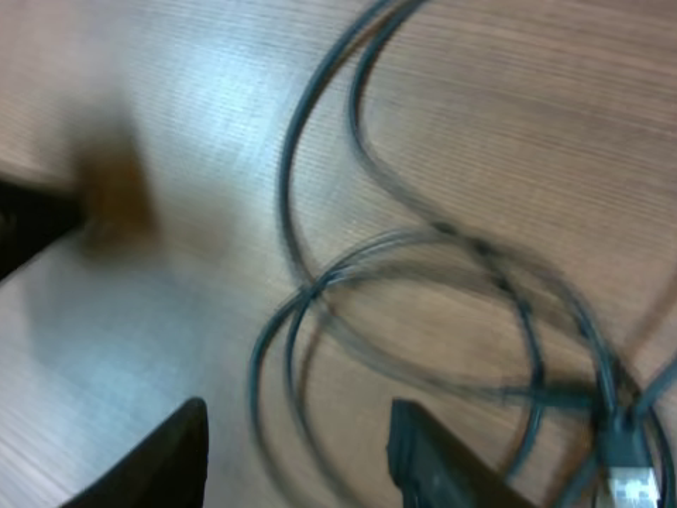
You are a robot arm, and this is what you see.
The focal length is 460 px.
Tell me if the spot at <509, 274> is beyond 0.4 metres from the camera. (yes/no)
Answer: No
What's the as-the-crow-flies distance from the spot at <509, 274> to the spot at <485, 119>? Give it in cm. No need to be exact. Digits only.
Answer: 6
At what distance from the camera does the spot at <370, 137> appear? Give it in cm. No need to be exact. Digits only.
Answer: 18
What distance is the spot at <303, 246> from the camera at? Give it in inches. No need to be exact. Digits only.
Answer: 7
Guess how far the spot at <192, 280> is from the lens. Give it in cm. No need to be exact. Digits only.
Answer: 20
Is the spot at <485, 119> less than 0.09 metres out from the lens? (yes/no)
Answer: No
